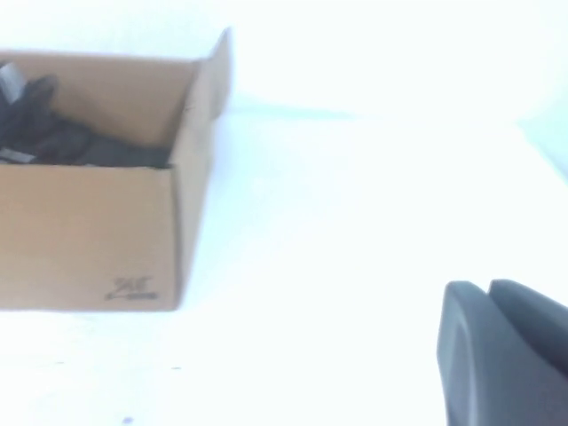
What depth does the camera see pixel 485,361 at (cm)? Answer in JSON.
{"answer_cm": 7.1}
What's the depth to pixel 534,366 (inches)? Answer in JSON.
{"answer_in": 2.7}
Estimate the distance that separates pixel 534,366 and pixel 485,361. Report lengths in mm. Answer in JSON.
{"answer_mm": 6}
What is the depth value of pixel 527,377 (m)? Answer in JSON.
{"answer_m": 0.064}
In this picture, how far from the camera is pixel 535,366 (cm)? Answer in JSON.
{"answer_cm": 7.0}
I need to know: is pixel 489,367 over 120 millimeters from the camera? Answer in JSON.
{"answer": false}
